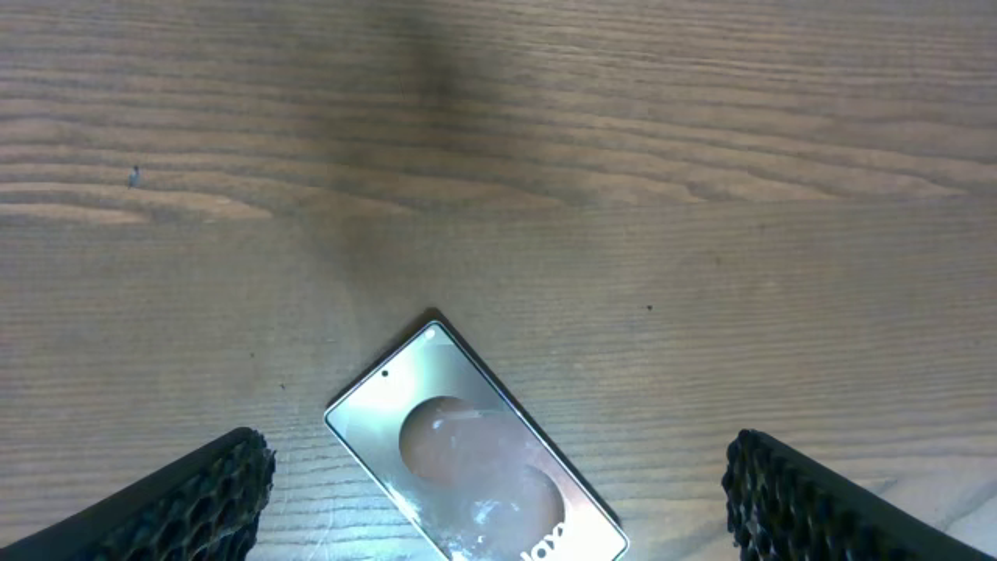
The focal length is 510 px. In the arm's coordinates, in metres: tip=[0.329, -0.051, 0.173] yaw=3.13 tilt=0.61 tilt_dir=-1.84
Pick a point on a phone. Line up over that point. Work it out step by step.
Phone: at (455, 452)
Going straight down, the gripper lands at: (441, 389)
Gap right in the picture ≈ 0.008 m
Gap up in the picture ≈ -0.032 m
Picture right, in the arm's axes = (cos(yaw), sin(yaw)) = (cos(3.13), sin(3.13)) = (-1.000, 0.012)
Picture up, in the arm's axes = (-sin(yaw), cos(yaw)) = (-0.012, -1.000)
Move = gap right × picture right + gap up × picture up = 0.008 × (-1.000, 0.012) + (-0.032) × (-0.012, -1.000) = (-0.008, 0.032) m
Goal = tip + move = (0.329, -0.051) + (-0.008, 0.032) = (0.321, -0.019) m
Length of the move = √((-0.008)² + 0.032²) = 0.033 m
Lined up to begin with (within 0.02 m)? 0.033 ≥ 0.02, so no
